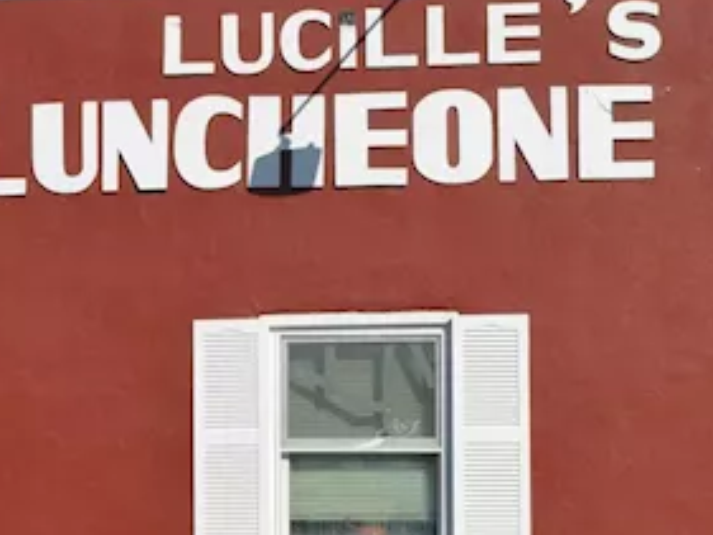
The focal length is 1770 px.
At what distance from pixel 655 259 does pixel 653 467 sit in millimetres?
997

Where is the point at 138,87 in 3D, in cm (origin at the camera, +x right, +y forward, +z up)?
(-110, 890, 90)

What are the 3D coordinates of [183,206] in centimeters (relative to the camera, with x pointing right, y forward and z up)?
(-86, 880, 30)

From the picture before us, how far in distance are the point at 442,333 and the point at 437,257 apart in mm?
372

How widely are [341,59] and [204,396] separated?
180 centimetres

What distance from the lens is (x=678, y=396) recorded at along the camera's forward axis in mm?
8446

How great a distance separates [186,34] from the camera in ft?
29.2

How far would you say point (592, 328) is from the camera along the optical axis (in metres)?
8.51

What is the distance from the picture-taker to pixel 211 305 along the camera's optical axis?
8.72 m

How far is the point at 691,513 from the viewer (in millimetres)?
8375

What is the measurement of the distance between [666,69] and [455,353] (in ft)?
5.61

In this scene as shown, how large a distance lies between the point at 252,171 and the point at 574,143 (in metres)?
1.58

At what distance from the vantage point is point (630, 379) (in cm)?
847

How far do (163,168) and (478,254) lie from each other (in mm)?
1629

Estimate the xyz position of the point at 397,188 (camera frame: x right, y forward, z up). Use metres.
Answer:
(0.20, 8.68, 0.38)

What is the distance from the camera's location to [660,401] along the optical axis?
845 centimetres

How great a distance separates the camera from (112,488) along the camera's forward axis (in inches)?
342

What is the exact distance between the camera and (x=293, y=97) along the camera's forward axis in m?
8.79
